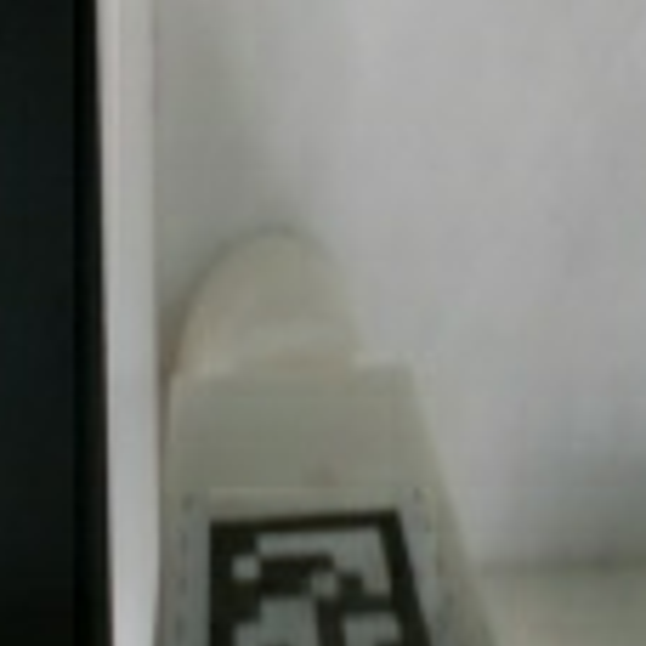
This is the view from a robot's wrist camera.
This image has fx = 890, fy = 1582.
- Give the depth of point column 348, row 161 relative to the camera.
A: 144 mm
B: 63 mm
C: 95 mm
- A
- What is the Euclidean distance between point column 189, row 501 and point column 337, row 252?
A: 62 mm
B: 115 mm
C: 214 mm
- A
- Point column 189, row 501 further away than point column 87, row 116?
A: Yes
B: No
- B
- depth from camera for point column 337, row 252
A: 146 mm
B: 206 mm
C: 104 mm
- A
